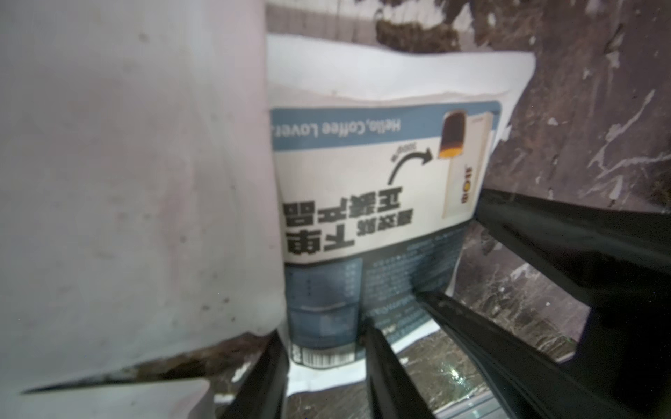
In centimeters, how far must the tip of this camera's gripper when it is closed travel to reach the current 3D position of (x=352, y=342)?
1.0

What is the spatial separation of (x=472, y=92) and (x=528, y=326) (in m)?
0.20

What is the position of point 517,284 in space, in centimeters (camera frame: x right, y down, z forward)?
(12.4, 4.6, 15.2)

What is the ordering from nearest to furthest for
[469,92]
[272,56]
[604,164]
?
1. [272,56]
2. [469,92]
3. [604,164]

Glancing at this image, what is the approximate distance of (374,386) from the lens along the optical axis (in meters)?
0.08

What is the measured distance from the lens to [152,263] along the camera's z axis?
64mm

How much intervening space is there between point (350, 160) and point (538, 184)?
0.11m

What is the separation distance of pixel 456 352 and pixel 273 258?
0.15 meters

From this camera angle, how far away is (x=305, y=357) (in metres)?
0.09

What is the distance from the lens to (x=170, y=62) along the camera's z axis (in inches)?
1.92

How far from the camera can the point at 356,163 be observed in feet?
0.23

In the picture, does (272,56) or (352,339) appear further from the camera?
(352,339)

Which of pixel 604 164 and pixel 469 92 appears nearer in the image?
pixel 469 92

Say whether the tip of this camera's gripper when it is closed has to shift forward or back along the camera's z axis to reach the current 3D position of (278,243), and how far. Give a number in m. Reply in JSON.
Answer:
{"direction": "back", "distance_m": 0.024}

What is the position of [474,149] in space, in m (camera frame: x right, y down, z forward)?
(0.054, -0.021, 0.087)

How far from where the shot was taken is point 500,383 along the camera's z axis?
0.278ft

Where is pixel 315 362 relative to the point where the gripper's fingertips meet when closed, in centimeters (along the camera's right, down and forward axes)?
(-0.5, 0.8, 0.1)

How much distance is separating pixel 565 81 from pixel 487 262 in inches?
3.30

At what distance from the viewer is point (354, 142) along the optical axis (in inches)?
2.64

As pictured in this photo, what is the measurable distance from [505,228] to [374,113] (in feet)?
0.27

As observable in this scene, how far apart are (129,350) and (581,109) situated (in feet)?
0.65

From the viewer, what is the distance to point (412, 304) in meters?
0.10

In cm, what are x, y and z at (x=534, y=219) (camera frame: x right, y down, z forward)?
(8.4, 0.4, 9.5)

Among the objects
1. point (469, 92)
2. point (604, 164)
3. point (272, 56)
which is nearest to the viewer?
point (272, 56)

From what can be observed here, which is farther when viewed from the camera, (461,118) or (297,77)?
(461,118)

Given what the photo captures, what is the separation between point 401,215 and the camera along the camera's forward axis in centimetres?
8.2

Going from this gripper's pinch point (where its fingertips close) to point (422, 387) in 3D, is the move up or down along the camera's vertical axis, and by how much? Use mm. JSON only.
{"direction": "down", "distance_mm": 64}
